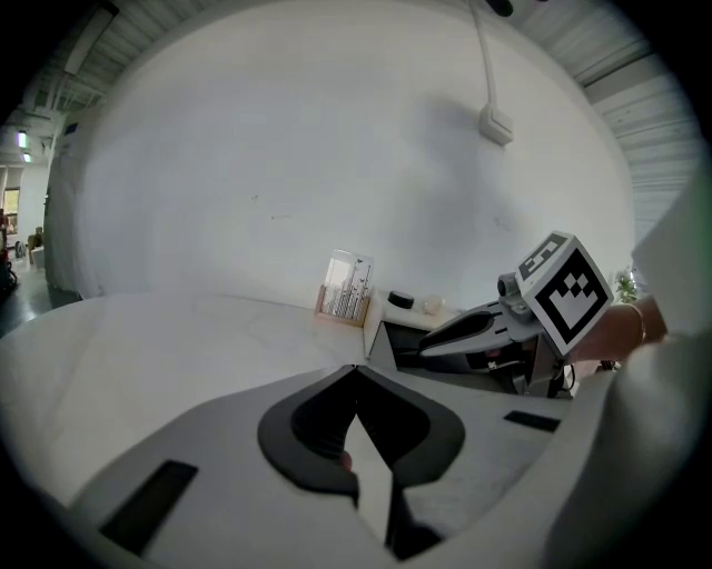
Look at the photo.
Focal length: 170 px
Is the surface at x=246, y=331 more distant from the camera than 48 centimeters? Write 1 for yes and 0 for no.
0
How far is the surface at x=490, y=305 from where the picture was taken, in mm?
173 millimeters.
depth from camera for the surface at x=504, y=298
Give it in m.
Close to 0.15 meters.
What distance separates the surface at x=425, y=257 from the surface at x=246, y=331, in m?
roughly 0.36 meters
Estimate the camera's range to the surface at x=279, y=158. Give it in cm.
It's 30 centimeters away.
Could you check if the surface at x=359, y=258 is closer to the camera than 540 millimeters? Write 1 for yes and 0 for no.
1
